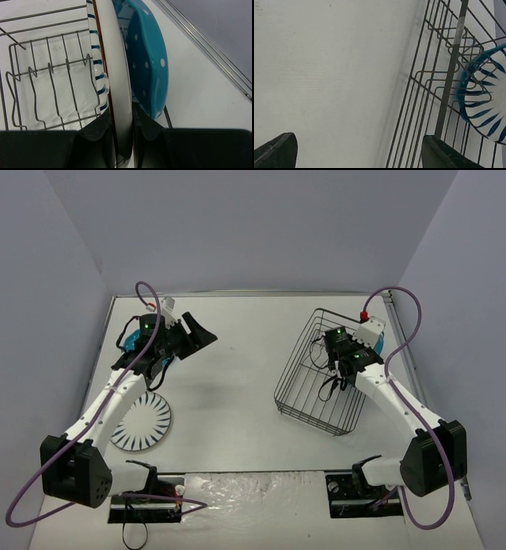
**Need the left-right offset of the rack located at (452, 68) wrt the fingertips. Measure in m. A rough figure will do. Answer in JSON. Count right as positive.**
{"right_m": 0.11}

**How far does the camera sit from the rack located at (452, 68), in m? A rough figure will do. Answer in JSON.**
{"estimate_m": 0.41}

